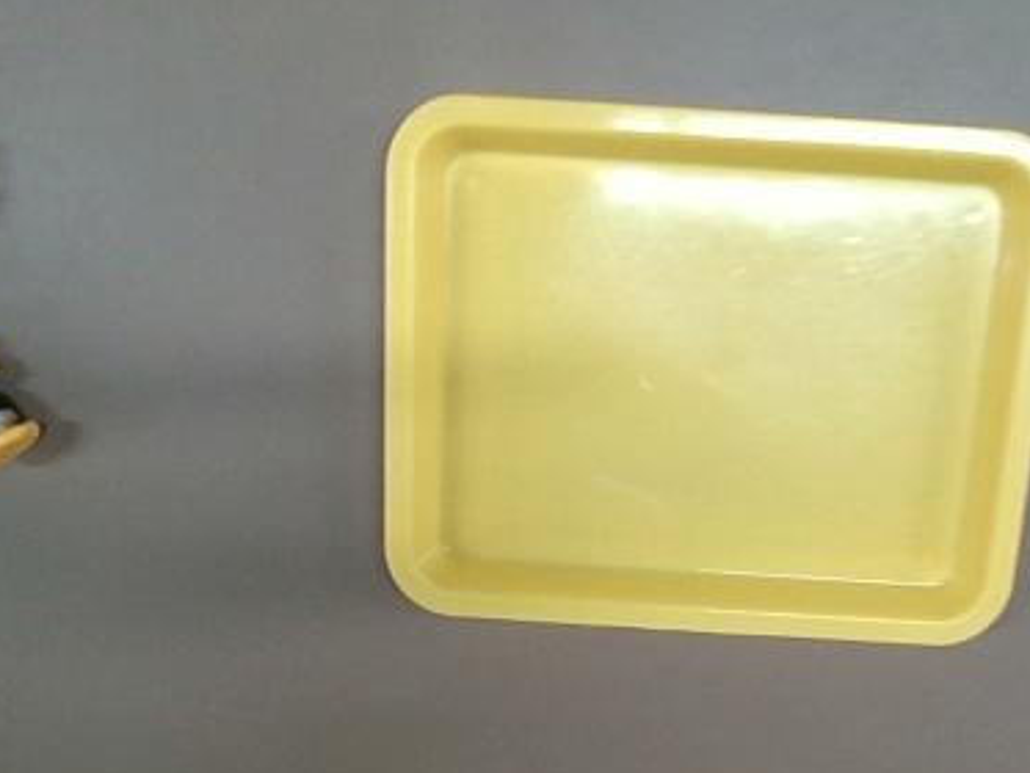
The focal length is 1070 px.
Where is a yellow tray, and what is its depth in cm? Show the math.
Location: (719, 600)
Edge pixels: (699, 629), (732, 114)
Apparent span = sqrt((732 - 699)^2 + (629 - 114)^2) = 516 px
True span ≈ 26.1 cm
Depth = focal length * true span / apparent span = 1070 * 26.1 / 516 = 54.1 cm
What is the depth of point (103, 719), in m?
0.621
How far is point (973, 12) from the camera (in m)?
0.518
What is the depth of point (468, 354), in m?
0.564
